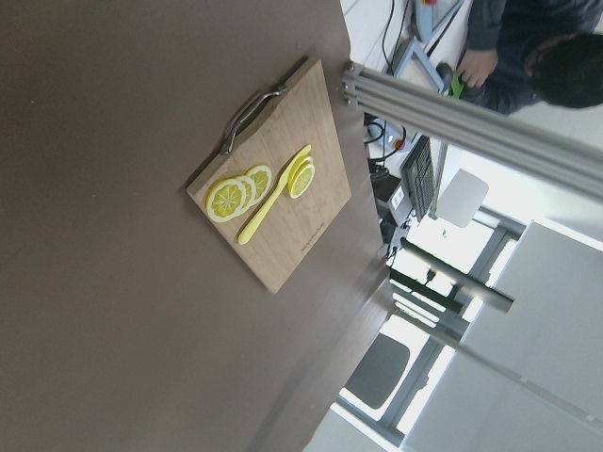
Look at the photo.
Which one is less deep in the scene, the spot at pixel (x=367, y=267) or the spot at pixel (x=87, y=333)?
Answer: The spot at pixel (x=87, y=333) is nearer.
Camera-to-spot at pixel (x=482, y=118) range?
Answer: Looks like 54.0 centimetres.
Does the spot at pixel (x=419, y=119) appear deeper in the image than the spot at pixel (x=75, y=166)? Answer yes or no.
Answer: yes
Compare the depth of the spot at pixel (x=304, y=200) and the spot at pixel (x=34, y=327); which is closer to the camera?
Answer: The spot at pixel (x=34, y=327) sits closer.
